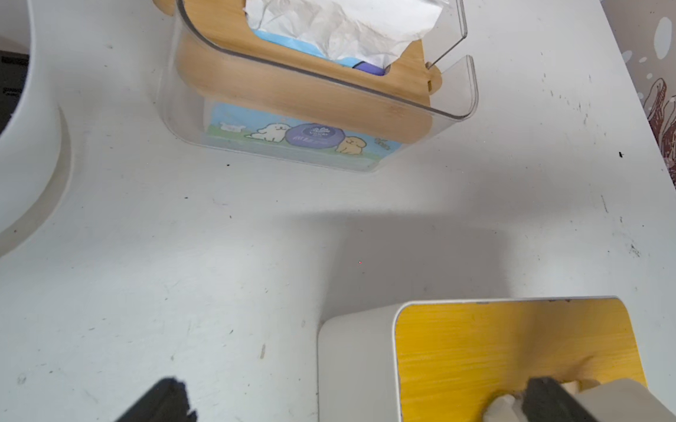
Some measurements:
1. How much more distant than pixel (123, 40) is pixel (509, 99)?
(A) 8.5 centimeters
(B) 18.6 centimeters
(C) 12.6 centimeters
B
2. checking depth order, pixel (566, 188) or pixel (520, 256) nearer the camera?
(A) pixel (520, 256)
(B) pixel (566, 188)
A
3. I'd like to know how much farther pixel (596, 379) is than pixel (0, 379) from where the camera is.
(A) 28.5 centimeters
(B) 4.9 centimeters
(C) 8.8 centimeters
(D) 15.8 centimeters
B
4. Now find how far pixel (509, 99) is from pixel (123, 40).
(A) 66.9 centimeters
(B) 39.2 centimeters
B
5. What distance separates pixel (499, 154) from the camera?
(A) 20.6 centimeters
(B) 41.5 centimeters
B
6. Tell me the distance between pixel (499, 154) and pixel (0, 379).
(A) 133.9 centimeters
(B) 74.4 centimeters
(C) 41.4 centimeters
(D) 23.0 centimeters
C
